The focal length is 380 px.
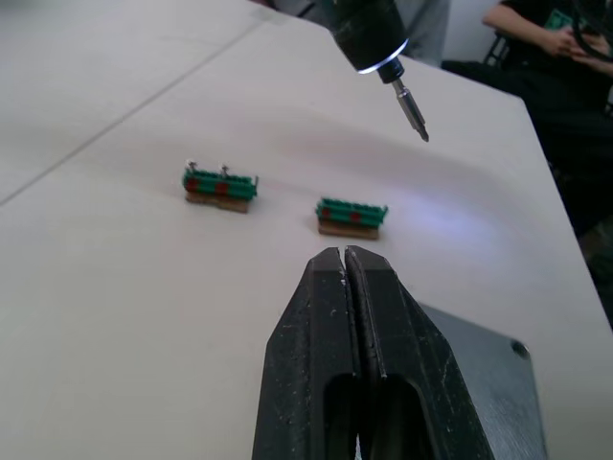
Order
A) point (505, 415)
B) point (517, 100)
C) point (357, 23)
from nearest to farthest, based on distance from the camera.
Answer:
point (505, 415) < point (357, 23) < point (517, 100)

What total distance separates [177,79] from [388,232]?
0.788 ft

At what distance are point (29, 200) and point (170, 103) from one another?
0.464ft

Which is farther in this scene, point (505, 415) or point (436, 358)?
point (505, 415)

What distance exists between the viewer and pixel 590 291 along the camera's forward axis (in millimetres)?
246

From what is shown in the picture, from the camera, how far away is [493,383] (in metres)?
0.154

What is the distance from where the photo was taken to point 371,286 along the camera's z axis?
0.070 m

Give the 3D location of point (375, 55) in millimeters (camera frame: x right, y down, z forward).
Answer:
(43, -108, 231)

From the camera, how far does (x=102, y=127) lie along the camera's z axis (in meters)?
0.267

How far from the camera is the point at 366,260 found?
3.10 inches

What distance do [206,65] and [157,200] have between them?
0.208 m

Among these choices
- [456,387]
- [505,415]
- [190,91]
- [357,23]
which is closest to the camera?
[456,387]

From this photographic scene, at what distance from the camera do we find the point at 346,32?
222 mm

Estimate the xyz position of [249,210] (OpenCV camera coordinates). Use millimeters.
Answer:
(-37, -12, 241)

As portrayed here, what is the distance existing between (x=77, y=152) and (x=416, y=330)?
25.4 centimetres

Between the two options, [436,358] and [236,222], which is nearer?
[436,358]

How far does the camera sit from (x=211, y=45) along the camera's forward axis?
16.53 inches

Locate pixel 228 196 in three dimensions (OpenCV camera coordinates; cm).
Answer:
(-5.0, -2.1, 24.0)

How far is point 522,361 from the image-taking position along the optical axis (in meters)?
0.170

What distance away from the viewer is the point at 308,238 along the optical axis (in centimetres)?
23.5

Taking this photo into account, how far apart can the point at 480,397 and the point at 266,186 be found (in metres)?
0.177

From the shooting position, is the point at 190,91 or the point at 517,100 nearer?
the point at 190,91
